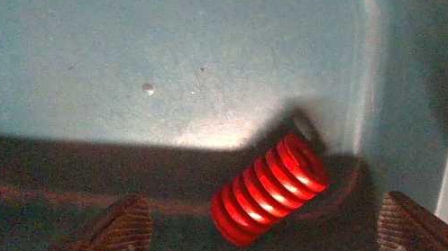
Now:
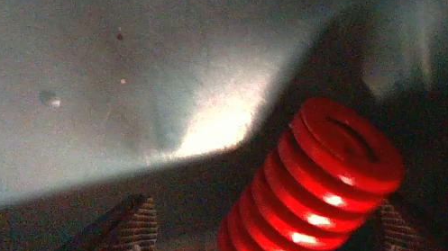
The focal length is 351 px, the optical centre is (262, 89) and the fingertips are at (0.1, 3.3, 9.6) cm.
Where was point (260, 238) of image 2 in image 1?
[243, 203]
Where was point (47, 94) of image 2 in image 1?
[148, 85]
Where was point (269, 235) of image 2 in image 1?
[249, 201]
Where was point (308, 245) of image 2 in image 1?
[271, 211]
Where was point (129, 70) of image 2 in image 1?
[199, 88]
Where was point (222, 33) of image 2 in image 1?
[255, 85]
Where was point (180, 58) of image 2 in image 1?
[229, 91]
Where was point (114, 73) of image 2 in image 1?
[190, 87]
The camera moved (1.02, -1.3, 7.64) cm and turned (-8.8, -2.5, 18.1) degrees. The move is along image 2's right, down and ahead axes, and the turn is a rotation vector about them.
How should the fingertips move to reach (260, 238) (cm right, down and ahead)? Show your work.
Same point in image 1: (243, 203)
Lens distortion: small
Corrected for the turn = (243, 203) rotated by (8.8, 2.5, -18.1) degrees = (285, 145)
Shift in y = 145 - 238 = -93 px
Pixels from centre = 145 - 89 = 56 px
Depth = (focal length * move down - pixels from centre * move ahead) / shift = (351 * (-1.3) - 56 * 7.64) / (-93) = (-456.3 - 427.84) / (-93) = -884.14 / (-93) = 9.5 cm
Right of the camera = (x - centre x) * depth / focal length = (260 - 262) * 9.5 / 351 = -0.1 cm
Down from the camera = (y - centre y) * depth / focal length = (238 - 89) * 9.5 / 351 = 4.0 cm
Offset = (right, down, depth) - fingertips = (-0.1, 4.0, 9.5) - (0.1, 3.3, 9.6) = (-0.2, 0.7, -0.1) cm
Between the fingers? yes
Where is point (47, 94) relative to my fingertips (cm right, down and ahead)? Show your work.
Same point in image 1: (148, 85)
Lens distortion: small
Corrected for the turn = (148, 85) rotated by (8.8, 2.5, -18.1) degrees = (160, 65)
Shift in x = 160 - 47 = 113 px
Pixels from centre = 160 - 262 = -102 px
Depth = (focal length * move right - pixels from centre * move ahead) / shift = (351 * 1.02 - (-102) * 7.64) / 113 = (358.02 - (-779.28)) / 113 = 1137.3 / 113 = 10.1 cm
Right of the camera = (x - centre x) * depth / focal length = (47 - 262) * 10.1 / 351 = -6.2 cm
Down from the camera = (y - centre y) * depth / focal length = (94 - 89) * 10.1 / 351 = 0.1 cm
Offset = (right, down, depth) - fingertips = (-6.2, 0.1, 10.1) - (0.1, 3.3, 9.6) = (-6.3, -3.2, 0.5) cm
Between the fingers? no
